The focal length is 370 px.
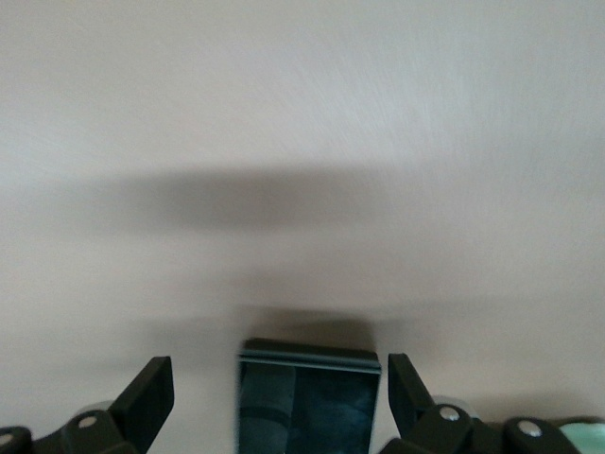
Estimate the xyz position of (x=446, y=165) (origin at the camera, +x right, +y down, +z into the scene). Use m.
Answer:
(0.064, -0.029, 0.164)

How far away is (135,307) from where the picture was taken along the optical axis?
18.5 cm

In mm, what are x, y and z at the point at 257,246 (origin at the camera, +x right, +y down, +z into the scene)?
(-23, 9, 176)

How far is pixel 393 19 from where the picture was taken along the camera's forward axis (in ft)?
0.499

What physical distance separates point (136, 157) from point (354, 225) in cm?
10.6

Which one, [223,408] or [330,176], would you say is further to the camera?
[223,408]

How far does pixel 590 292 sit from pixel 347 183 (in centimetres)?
12.8

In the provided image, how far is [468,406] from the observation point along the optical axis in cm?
18.8

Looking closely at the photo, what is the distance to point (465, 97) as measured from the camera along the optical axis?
15.8 cm

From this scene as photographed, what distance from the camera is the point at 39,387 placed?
19.7 centimetres

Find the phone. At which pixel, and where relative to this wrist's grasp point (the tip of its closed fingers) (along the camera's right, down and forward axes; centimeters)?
[307,397], offset (1.2, 2.1, 1.0)

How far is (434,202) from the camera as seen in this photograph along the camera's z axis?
16.8 cm

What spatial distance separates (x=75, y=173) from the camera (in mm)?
172

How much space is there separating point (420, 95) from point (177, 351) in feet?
0.563

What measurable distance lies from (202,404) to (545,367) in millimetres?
179

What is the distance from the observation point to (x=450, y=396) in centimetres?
18.9
